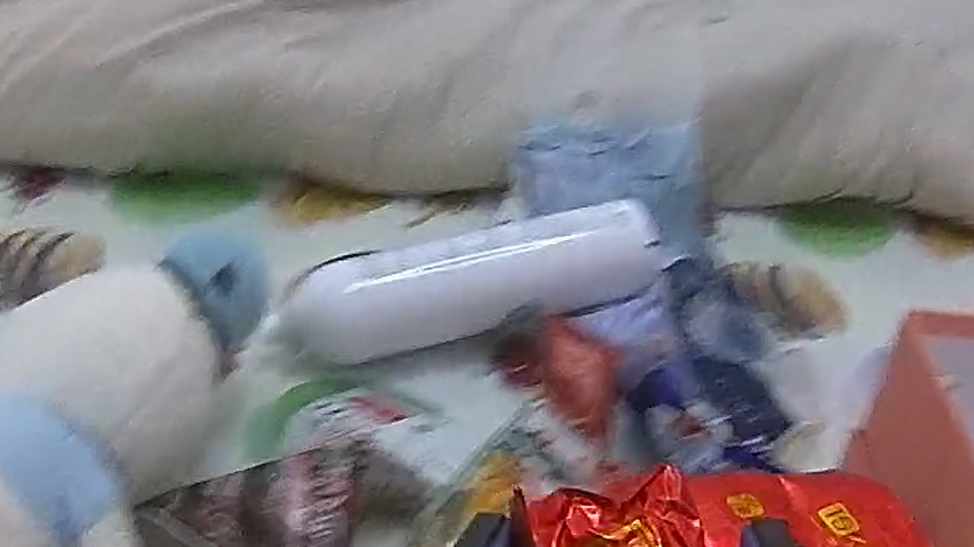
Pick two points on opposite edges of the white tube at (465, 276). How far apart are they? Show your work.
Actual size: about 5.6 cm
Opposite edges: (456, 237), (478, 333)
Apparent size = sqrt((478 - 456)^2 + (333 - 237)^2) = 98 px
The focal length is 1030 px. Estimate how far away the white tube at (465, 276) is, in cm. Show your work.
Depth = focal length * actual size / apparent size = 1030 * 5.6 / 98 = 58.9 cm
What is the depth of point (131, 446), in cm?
39.1
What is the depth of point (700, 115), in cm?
74.6
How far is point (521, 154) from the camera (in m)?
0.695
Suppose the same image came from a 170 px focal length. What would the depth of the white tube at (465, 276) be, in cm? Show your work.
Depth = focal length * actual size / apparent size = 170 * 5.6 / 98 = 9.7 cm
